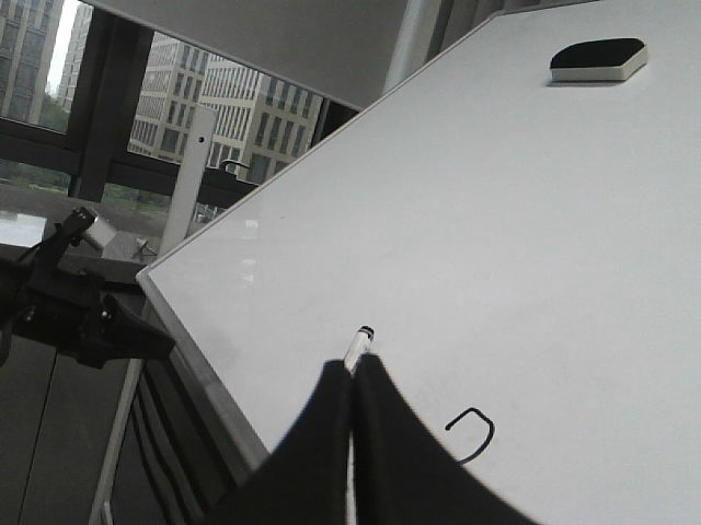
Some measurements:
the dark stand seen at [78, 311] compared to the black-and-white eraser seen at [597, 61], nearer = dark stand
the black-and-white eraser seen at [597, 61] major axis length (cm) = 12
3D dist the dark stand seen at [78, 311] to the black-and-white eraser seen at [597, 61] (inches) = 25
